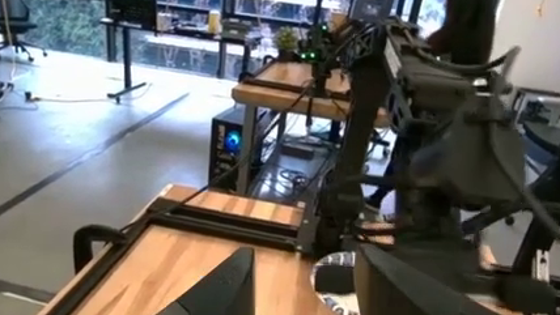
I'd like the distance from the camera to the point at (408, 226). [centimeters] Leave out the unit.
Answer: 35.8
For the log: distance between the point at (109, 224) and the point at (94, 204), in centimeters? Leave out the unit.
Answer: 26.3
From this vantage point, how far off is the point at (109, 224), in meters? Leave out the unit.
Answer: 2.357
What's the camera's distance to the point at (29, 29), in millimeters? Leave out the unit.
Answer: 5047
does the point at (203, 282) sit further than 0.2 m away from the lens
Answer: nope
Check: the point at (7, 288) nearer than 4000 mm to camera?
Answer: yep
